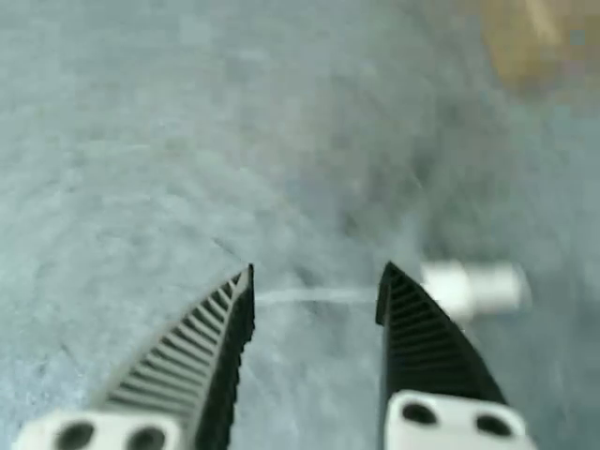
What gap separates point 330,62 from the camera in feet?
0.71

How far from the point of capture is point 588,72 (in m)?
0.19

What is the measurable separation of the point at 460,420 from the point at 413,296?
4.5 centimetres

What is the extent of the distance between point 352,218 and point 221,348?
0.406 feet

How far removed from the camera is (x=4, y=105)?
0.26 m

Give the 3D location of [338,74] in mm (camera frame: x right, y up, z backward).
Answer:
(20, 78, -214)

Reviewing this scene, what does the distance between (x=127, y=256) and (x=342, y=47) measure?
15.9 centimetres

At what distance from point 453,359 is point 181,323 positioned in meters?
0.06

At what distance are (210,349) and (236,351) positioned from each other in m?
0.01

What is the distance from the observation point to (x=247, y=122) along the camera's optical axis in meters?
0.22

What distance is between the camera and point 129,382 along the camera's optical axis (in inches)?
3.38

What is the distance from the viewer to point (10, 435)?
24.9 cm

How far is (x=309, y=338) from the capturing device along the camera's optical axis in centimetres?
21.1

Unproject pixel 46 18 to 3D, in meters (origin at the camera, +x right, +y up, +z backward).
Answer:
(-0.153, 0.128, -0.255)

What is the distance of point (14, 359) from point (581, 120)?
0.32m

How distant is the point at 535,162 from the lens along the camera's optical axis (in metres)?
0.19

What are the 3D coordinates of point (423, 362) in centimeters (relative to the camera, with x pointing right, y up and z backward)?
(2.7, -2.9, -9.2)

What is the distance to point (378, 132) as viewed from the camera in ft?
0.68
